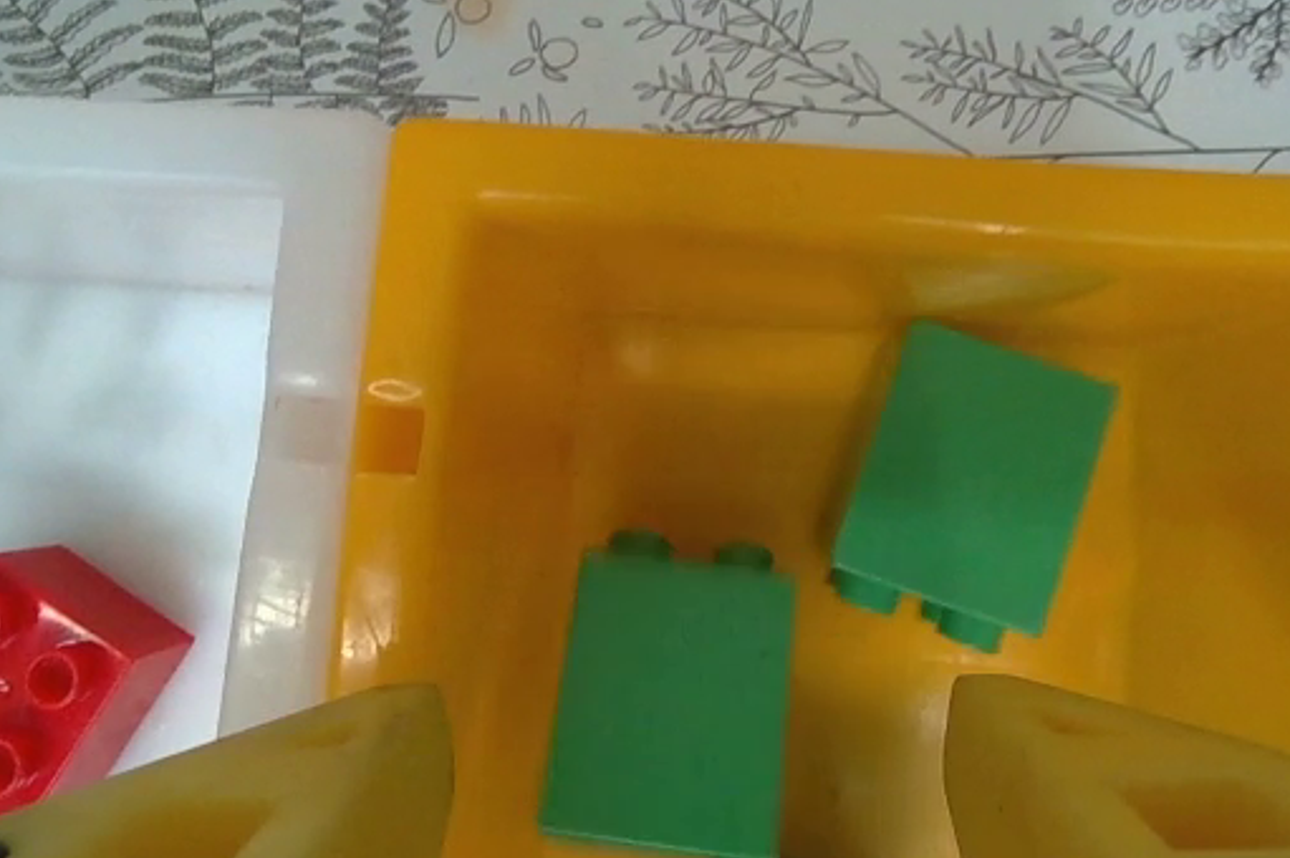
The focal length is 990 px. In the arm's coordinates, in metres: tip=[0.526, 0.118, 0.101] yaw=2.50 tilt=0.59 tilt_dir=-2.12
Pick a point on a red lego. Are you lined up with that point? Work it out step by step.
Red lego: at (41, 667)
Spot straight below the gripper: (716, 651)
Offset right in the image ≈ -0.111 m
Offset up in the image ≈ -0.004 m
Image right, in the arm's axes = (cos(yaw), sin(yaw)) = (cos(2.50), sin(2.50)) = (-0.801, 0.598)
Image up, in the arm's axes = (-sin(yaw), cos(yaw)) = (-0.598, -0.801)
Move = offset right × image right + offset up × image up = -0.111 × (-0.801, 0.598) + (-0.004) × (-0.598, -0.801) = (0.091, -0.063) m
Target = tip + move = (0.526, 0.118) + (0.091, -0.063) = (0.617, 0.055) m
Distance to move = √(0.091² + (-0.063)²) = 0.111 m
Lined up (within 0.02 m)? 0.111 ≥ 0.02, so no
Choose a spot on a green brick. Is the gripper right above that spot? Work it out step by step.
Green brick: at (990, 432)
Spot straight below the gripper: (716, 651)
Offset right in the image ≈ 0.041 m
Offset up in the image ≈ 0.031 m
Image right, in the arm's axes = (cos(yaw), sin(yaw)) = (cos(2.50), sin(2.50)) = (-0.801, 0.598)
Image up, in the arm's axes = (-sin(yaw), cos(yaw)) = (-0.598, -0.801)
Move = offset right × image right + offset up × image up = 0.041 × (-0.801, 0.598) + 0.031 × (-0.598, -0.801) = (-0.051, 0.000) m
Target = tip + move = (0.526, 0.118) + (-0.051, 0.000) = (0.475, 0.118) m
Distance to move = √((-0.051)² + 0.000²) = 0.051 m
Lined up (within 0.02 m)? 0.051 ≥ 0.02, so no
